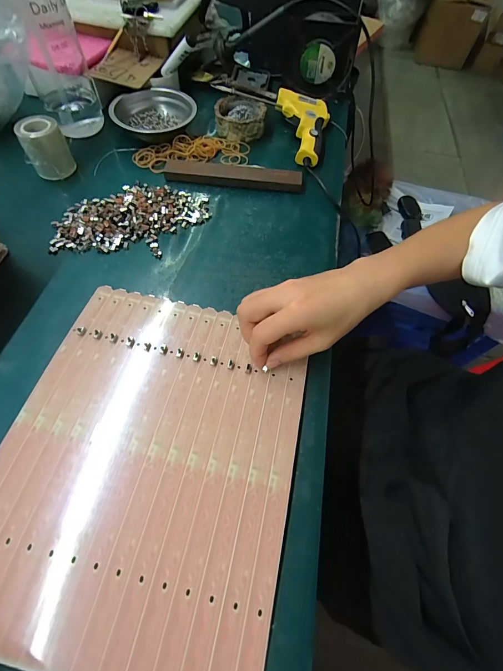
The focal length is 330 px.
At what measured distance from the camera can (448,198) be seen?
0.972 meters

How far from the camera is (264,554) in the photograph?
26.2cm

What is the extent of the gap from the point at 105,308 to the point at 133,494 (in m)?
0.182

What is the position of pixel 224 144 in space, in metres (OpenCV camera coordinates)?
(-0.045, -0.310, 0.499)

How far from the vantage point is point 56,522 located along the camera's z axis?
269 mm

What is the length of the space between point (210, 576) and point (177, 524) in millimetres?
41

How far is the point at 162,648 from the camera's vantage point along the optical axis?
242mm

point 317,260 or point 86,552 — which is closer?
point 86,552

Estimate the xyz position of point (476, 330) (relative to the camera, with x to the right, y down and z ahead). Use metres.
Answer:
(0.581, -0.017, 0.839)

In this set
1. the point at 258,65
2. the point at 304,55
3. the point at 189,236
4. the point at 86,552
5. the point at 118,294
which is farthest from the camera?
the point at 258,65

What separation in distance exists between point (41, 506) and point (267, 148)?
539 mm

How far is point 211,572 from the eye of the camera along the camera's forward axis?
258 mm

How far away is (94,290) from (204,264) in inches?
5.00

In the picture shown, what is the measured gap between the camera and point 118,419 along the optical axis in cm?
30.0

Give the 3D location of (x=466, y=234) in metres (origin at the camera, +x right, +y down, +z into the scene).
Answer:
(0.221, -0.105, 0.323)

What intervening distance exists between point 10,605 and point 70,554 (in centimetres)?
4.2

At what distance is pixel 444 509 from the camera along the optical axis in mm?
259

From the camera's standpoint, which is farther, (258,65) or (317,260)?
(258,65)

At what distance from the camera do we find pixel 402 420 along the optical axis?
38.3 cm

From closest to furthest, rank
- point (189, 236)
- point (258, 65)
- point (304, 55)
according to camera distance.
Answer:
point (189, 236) → point (304, 55) → point (258, 65)

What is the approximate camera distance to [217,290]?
1.217ft

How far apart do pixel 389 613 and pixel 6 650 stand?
1.190 feet

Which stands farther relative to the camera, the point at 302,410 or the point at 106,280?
the point at 106,280
